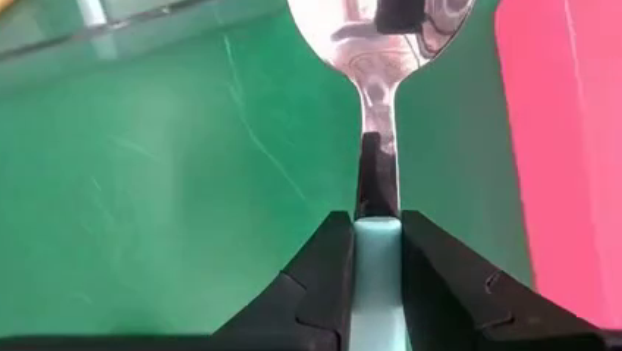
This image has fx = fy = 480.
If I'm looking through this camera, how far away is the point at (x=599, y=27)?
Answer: Around 23 cm.
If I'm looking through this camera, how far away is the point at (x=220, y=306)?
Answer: Around 23 cm.
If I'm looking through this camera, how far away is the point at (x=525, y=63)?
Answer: Around 20 cm.
